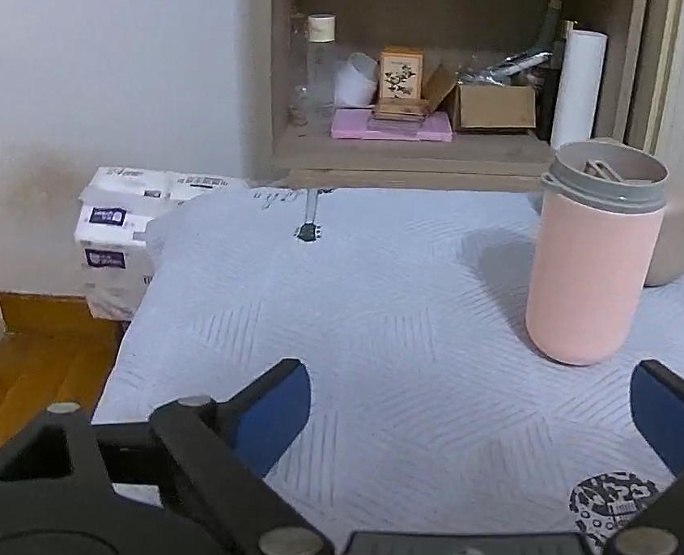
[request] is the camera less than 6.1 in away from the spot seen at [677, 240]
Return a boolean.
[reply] false
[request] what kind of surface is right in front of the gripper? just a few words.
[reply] a table with a pale patterned cloth
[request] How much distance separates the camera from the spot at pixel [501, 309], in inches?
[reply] 14 in
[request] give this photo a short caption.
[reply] pink tumbler beside a robot gripper
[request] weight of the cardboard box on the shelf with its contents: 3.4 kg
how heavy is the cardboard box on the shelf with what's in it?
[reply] the cardboard box and its contents weigh 3.4 kg.
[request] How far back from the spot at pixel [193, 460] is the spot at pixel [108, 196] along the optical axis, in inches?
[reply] 34 in
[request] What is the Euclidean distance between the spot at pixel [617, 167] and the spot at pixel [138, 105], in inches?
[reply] 40 in
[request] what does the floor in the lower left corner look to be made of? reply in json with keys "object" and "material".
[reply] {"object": "floor", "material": "wood"}
